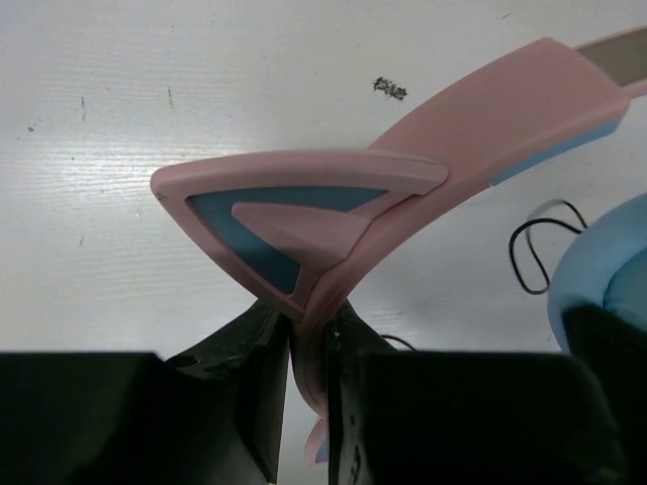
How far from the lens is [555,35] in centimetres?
33.9

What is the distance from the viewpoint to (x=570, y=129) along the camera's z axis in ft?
0.25

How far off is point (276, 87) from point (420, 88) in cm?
11.9

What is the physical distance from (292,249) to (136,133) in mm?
268

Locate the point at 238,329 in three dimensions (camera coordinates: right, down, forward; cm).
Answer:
(-2.1, 2.0, 9.6)

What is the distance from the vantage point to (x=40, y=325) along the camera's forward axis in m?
0.32

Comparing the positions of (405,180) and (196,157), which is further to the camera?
(196,157)

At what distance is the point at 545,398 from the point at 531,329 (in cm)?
40.6

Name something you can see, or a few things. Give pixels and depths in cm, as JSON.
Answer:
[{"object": "cat ear", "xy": [294, 217], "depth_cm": 8.7}, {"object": "pink headband", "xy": [475, 110], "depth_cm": 8.5}]

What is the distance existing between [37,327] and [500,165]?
37.0 cm

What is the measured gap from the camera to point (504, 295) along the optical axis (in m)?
0.38

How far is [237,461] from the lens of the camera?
6.8 centimetres

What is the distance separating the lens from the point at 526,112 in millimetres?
80

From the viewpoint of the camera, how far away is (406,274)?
0.36 m

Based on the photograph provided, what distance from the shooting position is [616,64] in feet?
0.27

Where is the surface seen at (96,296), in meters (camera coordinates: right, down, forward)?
(-0.186, 0.041, 0.322)

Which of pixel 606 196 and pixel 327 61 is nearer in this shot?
pixel 327 61

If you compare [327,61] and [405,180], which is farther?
[327,61]
